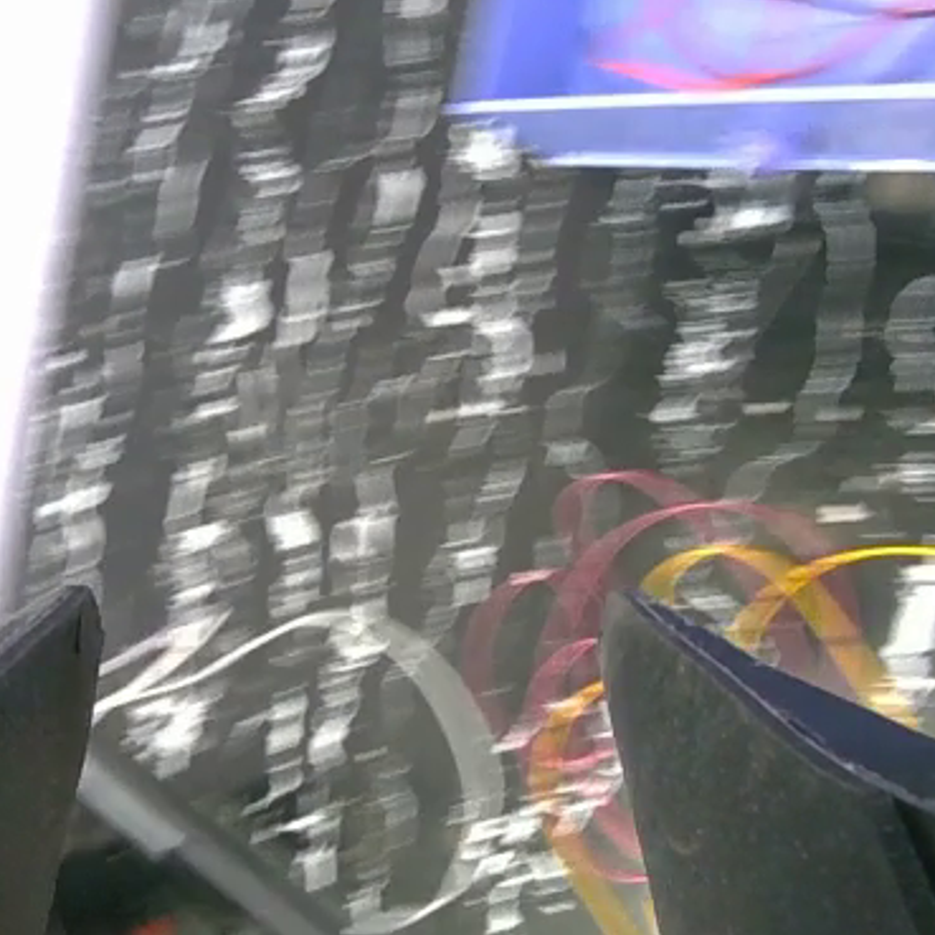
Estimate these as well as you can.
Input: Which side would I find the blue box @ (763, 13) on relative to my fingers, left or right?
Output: Right.
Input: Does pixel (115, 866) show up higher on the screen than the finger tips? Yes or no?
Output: No.
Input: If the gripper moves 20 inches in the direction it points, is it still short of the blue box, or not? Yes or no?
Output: No.
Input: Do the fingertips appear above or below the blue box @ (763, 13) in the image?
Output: Below.
